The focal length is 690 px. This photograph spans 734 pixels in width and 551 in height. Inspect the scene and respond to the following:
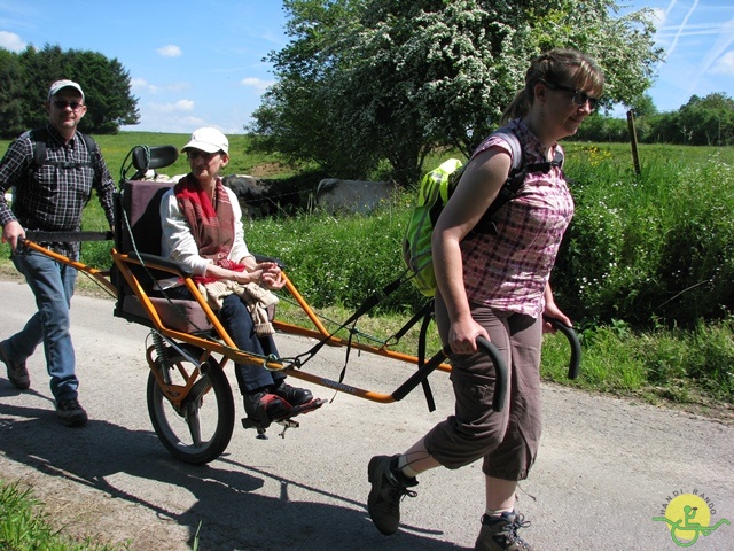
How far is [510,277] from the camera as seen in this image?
9.02ft

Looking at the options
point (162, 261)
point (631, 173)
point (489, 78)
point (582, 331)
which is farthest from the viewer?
point (489, 78)

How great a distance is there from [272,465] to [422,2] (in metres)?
11.5

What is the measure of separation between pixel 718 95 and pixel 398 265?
598 cm

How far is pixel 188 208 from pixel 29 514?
1717 millimetres

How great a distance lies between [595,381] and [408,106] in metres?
9.35

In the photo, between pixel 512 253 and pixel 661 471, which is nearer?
pixel 512 253

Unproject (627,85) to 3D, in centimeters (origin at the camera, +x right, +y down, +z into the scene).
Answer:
(567, -412, 1505)

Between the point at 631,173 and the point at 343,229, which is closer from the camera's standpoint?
the point at 631,173

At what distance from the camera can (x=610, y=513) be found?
3357 millimetres

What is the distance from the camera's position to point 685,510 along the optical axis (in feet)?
11.2

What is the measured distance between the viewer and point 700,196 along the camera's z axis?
6.25 m

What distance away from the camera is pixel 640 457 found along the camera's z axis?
4.02 metres

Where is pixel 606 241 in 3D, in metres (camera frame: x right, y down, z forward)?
(2.16, -0.31, 6.25)

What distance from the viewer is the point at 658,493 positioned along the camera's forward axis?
141 inches

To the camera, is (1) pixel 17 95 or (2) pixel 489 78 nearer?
(2) pixel 489 78

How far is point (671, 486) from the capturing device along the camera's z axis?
3666 millimetres

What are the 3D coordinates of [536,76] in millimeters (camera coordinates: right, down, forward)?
(653, -769, 2678)

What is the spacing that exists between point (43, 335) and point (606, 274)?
15.2ft

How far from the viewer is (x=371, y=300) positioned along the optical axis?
3.28 meters

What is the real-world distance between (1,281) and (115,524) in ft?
25.7

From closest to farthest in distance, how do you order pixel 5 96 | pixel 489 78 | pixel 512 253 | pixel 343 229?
pixel 512 253 < pixel 343 229 < pixel 489 78 < pixel 5 96

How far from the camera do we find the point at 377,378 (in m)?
5.61
